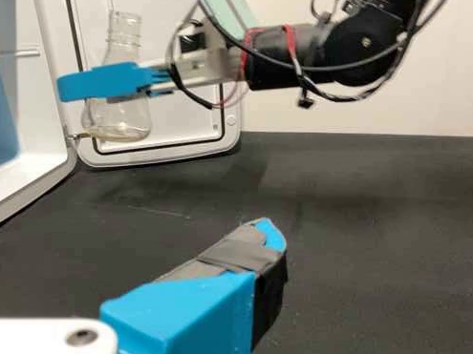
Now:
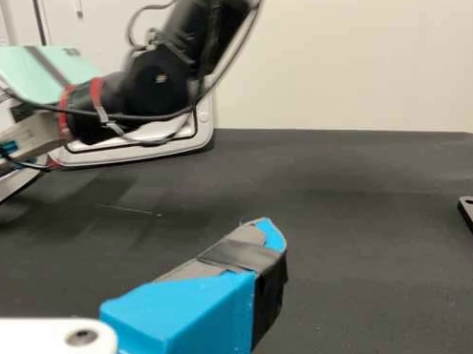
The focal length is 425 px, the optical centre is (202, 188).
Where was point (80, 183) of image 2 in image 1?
[108, 184]
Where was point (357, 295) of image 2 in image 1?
[390, 303]
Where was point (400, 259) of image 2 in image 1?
[434, 267]
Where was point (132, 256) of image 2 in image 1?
[160, 257]
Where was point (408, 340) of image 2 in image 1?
[443, 351]
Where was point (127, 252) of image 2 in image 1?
[155, 254]
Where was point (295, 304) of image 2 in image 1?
[326, 311]
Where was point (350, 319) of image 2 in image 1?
[382, 328]
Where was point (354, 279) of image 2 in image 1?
[386, 287]
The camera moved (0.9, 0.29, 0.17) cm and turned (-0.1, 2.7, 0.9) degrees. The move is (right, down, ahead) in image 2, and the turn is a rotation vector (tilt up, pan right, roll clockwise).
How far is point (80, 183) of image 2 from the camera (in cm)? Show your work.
In image 1: (108, 184)
Lens distortion: small
Corrected for the turn = (108, 184) rotated by (0.1, -2.7, -0.9) degrees = (87, 185)
Disparity in x = 87 − 80 = 7 px, too small to triangulate
Depth ≈ 62.0 cm
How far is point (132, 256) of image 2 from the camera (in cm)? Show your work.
In image 1: (160, 257)
Lens distortion: small
Corrected for the turn = (160, 257) rotated by (0.1, -2.7, -0.9) degrees = (141, 257)
Disparity in x = 141 − 132 = 9 px, too small to triangulate
Depth ≈ 43.3 cm
